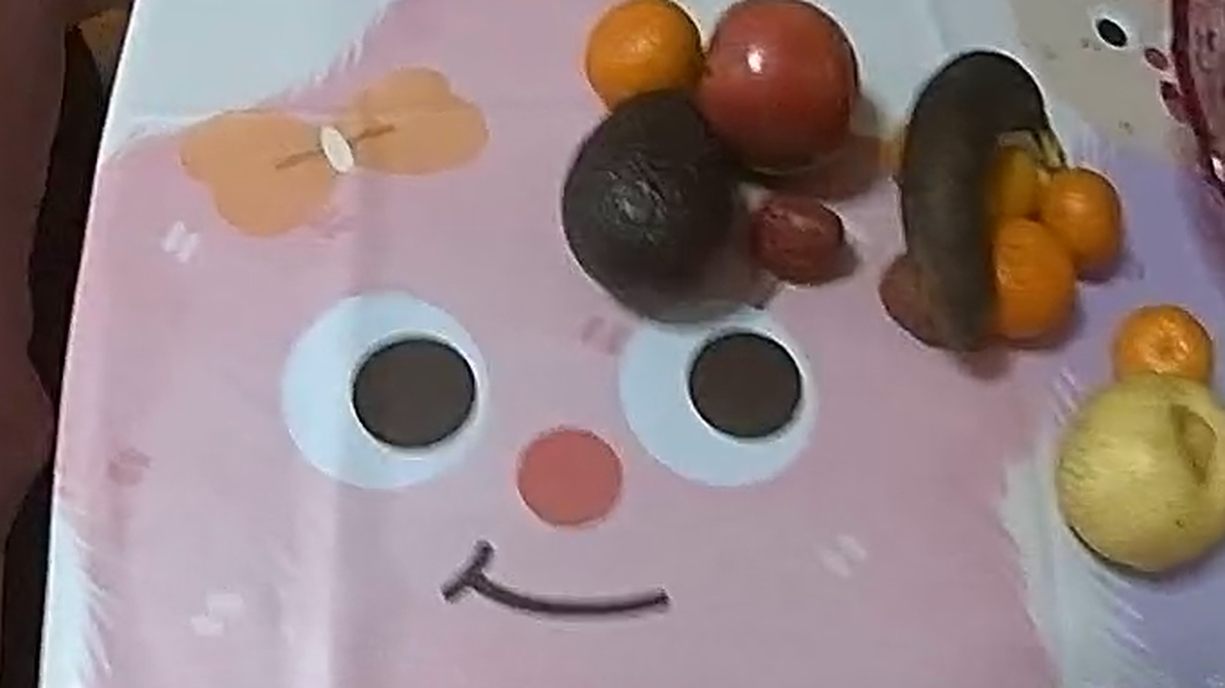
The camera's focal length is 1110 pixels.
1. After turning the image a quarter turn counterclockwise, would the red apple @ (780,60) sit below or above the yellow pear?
Below
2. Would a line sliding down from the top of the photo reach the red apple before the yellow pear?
Yes
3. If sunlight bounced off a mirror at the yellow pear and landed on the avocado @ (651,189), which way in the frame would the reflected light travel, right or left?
Left
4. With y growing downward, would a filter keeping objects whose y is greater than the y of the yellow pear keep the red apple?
No
